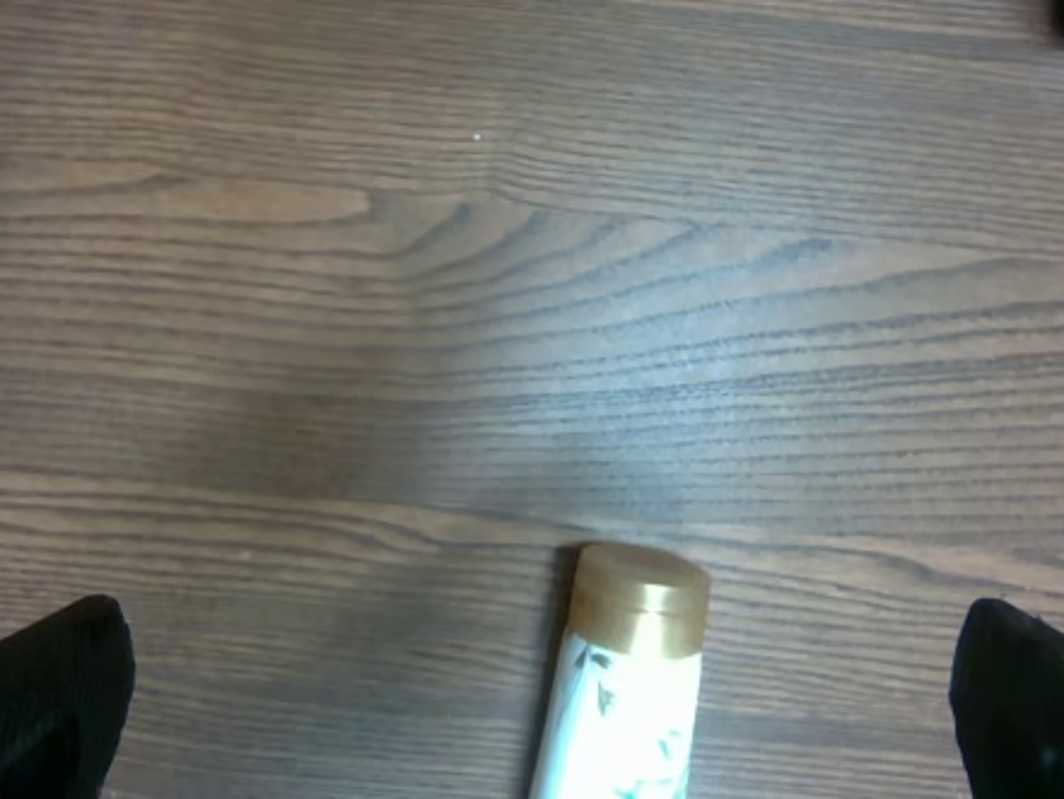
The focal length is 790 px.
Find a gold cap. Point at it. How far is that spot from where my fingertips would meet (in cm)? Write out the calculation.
Where the fingertips would meet: pixel (524, 644), depth ≈ 9.5 cm
Gold cap: pixel (638, 590), depth ≈ 26.0 cm
Forward = object depth − fingertip depth = 26.0 − 9.5 = 16.5 cm
Right of the fingertips ≈ 3.6 cm
Down from the fingertips ≈ 4.0 cm
Straight-line distance = √(forward² + right² + down²) = √(16.5² + 3.6² + 4.0²) = 17.4 cm
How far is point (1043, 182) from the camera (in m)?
0.322
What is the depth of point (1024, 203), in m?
0.321
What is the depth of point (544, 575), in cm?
30.5
